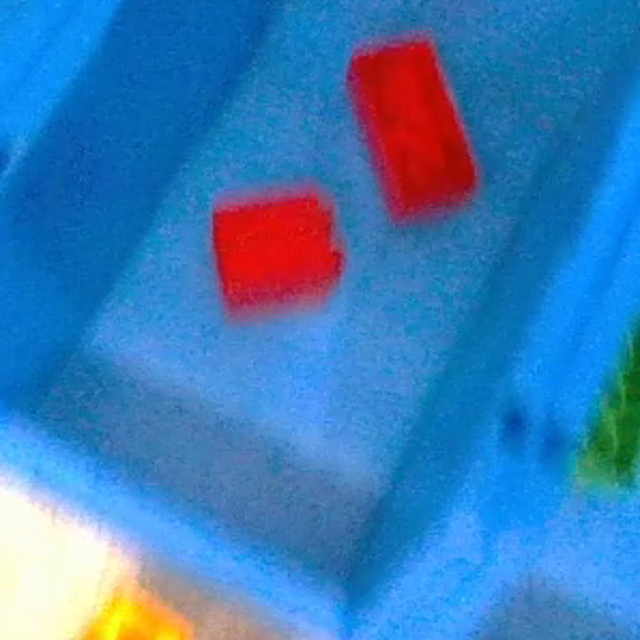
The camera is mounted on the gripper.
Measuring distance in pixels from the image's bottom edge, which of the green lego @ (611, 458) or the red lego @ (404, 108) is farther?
The red lego.
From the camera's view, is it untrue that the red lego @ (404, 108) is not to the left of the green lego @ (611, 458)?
Yes.
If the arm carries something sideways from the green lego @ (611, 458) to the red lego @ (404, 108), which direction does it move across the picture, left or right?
Left.
